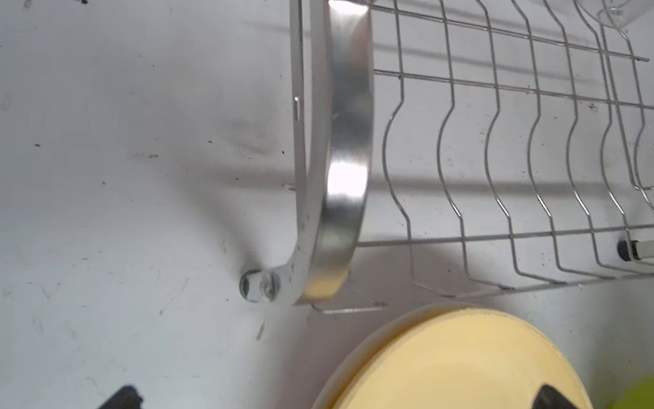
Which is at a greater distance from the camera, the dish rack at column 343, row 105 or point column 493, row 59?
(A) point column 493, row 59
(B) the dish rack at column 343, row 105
A
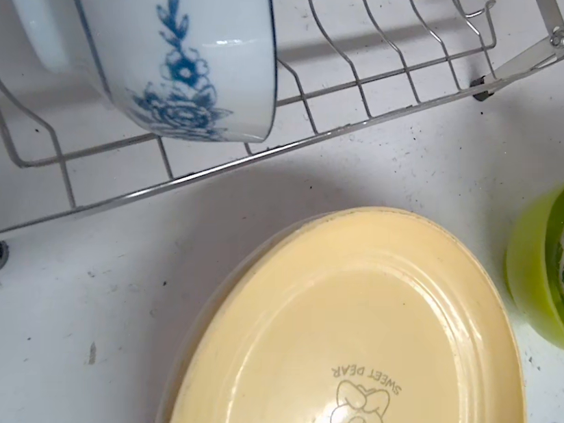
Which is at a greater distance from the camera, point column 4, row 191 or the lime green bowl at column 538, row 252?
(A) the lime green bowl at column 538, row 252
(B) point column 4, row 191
A
